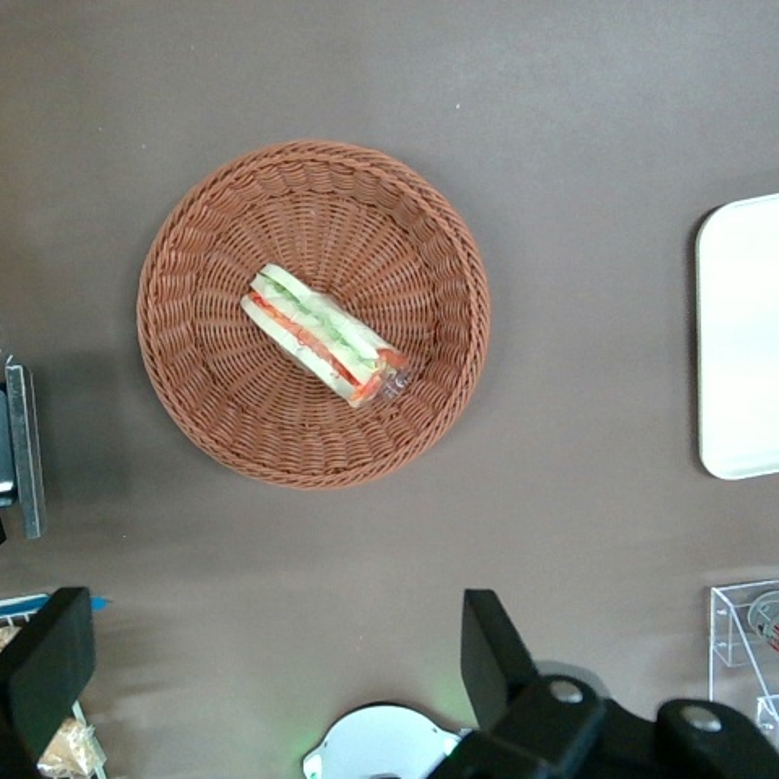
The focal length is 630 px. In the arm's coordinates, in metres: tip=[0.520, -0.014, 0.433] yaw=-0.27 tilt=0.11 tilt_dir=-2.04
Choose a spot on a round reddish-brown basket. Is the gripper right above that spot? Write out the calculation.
Round reddish-brown basket: at (336, 211)
Where the gripper would land: (319, 348)
Error right in the image ~ 0.015 m
Error up in the image ~ 0.101 m
Image right, in the arm's axes = (cos(yaw), sin(yaw)) = (cos(-0.27), sin(-0.27)) = (0.964, -0.267)
Image up, in the arm's axes = (-sin(yaw), cos(yaw)) = (0.267, 0.964)
Move = error right * image right + error up * image up = 0.015 * (0.964, -0.267) + 0.101 * (0.267, 0.964) = (0.041, 0.093) m
New position = tip + move = (0.520, -0.014) + (0.041, 0.093) = (0.561, 0.079) m
Distance to move = sqrt(0.041**2 + 0.093**2) = 0.102 m
Lined up (within 0.02 m)? 0.102 >= 0.02, so no
